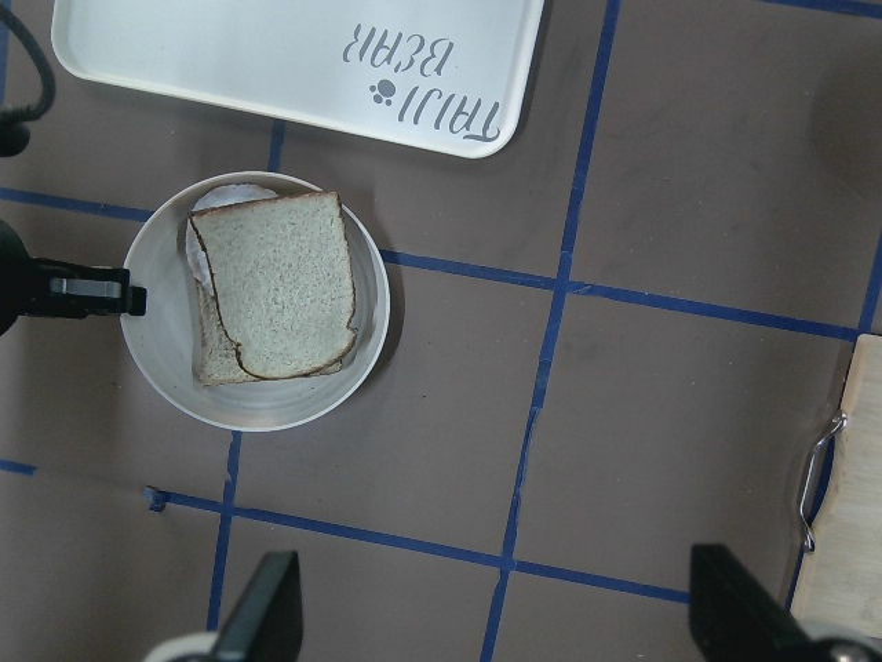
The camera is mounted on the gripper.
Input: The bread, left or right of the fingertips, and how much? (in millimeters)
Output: For the fingers to line up with the bread, the hand should shift 141 mm left.
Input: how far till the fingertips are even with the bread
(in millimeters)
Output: Measured along the approach axis, the fingertips are short of the bread by 338 mm.
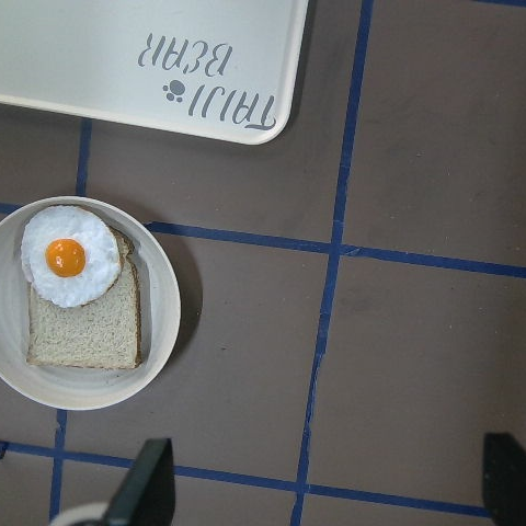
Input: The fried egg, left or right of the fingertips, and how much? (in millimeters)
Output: For the fingers to line up with the fried egg, the hand should shift 207 mm left.
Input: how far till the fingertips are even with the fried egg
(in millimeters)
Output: Measured along the approach axis, the fingertips are short of the fried egg by 303 mm.
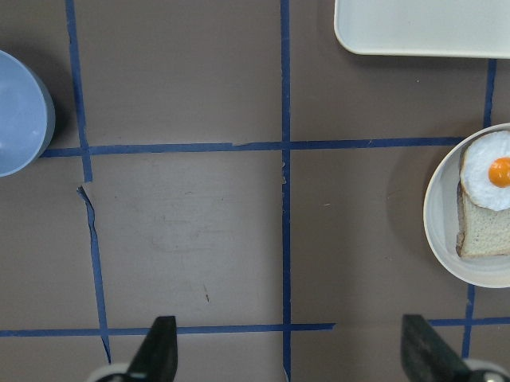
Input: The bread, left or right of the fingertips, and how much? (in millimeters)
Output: For the fingers to line up with the bread, the hand should shift 262 mm right.
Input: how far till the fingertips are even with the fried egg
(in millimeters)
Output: Measured along the approach axis, the fingertips are short of the fried egg by 274 mm.
